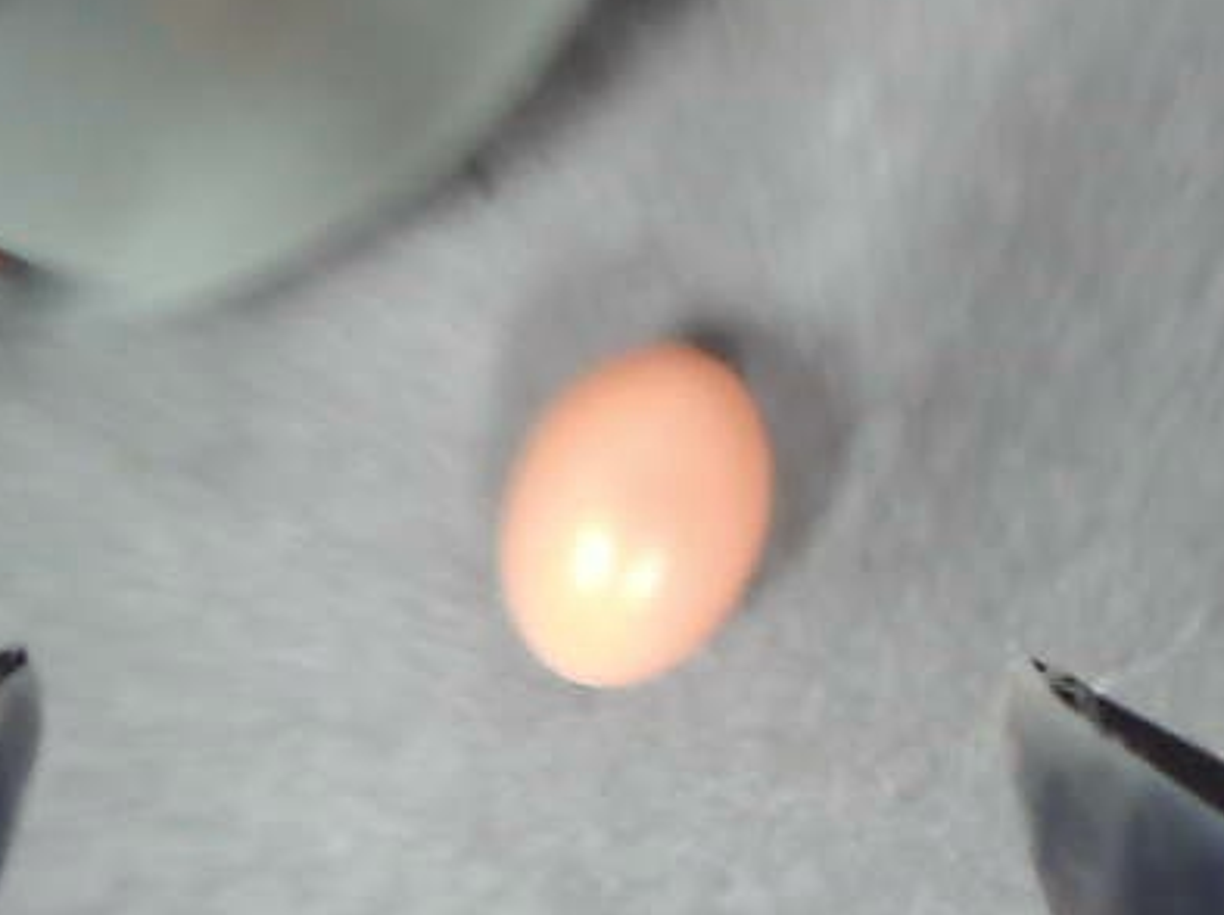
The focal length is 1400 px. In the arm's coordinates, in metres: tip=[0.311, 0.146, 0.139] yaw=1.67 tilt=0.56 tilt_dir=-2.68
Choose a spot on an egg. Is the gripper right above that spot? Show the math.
Egg: at (636, 511)
Spot straight below the gripper: (678, 666)
Error right in the image ≈ -0.005 m
Error up in the image ≈ 0.025 m
Image right, in the arm's axes = (cos(yaw), sin(yaw)) = (cos(1.67), sin(1.67)) = (-0.099, 0.995)
Image up, in the arm's axes = (-sin(yaw), cos(yaw)) = (-0.995, -0.099)
Move = error right × image right + error up × image up = -0.005 × (-0.099, 0.995) + 0.025 × (-0.995, -0.099) = (-0.024, -0.007) m
Goal = tip + move = (0.311, 0.146) + (-0.024, -0.007) = (0.287, 0.139) m
Length of the move = √((-0.024)² + (-0.007)²) = 0.025 m
Lined up (within 0.02 m)? 0.025 ≥ 0.02, so no
